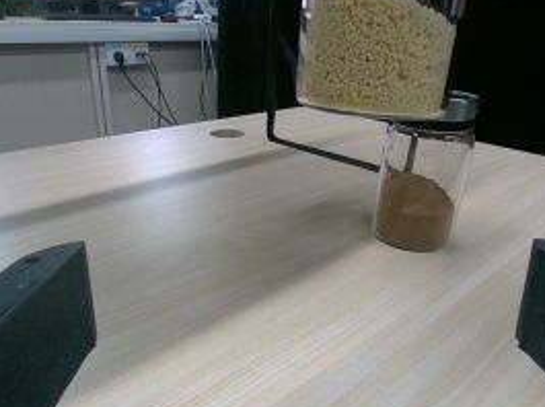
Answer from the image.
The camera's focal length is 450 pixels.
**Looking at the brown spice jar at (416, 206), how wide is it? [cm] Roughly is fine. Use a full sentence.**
The breadth of the brown spice jar at (416, 206) is about 5 cm.

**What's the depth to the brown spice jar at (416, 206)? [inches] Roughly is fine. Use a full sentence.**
Seen from the camera, the brown spice jar at (416, 206) lies at a depth of 12 in.

